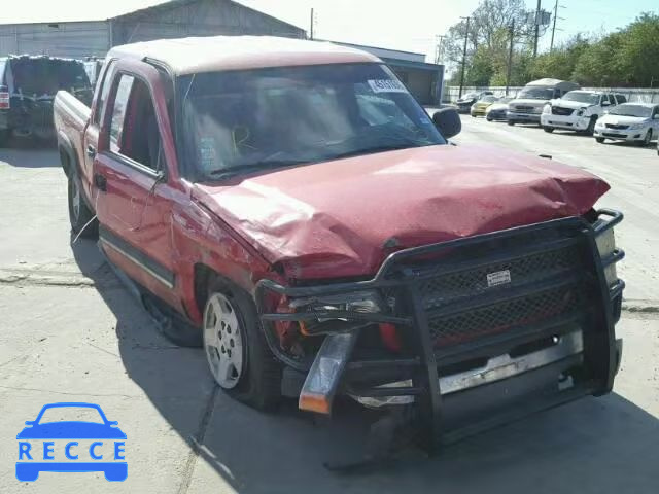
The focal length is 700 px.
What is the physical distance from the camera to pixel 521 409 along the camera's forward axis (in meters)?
3.22

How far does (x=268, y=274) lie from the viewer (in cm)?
316

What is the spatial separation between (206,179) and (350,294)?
1379mm

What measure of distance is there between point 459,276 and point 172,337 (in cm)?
226

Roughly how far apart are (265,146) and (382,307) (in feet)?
5.22

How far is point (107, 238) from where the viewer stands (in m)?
5.33

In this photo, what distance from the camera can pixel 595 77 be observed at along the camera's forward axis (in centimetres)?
4588

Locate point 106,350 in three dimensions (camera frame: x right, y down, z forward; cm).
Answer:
(-152, 70, 477)

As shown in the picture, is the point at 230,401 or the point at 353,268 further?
the point at 230,401

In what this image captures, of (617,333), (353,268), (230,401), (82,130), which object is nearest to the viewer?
(353,268)

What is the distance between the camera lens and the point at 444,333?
3113mm

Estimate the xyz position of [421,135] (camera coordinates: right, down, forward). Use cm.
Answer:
(62, -75, 473)

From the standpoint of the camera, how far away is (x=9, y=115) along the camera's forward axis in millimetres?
14164

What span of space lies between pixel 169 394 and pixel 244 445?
771 millimetres

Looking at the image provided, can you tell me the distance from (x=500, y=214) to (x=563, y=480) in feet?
4.20

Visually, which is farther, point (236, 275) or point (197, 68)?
point (197, 68)

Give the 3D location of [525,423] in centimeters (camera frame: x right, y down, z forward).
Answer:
(106, 95, 378)

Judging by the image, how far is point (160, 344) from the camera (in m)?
4.88

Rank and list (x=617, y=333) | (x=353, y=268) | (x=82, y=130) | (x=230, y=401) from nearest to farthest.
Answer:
(x=353, y=268)
(x=230, y=401)
(x=617, y=333)
(x=82, y=130)

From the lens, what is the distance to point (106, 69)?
5762mm

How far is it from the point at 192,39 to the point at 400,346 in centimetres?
333

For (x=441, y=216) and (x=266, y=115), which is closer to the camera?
(x=441, y=216)

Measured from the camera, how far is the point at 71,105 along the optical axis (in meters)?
7.17
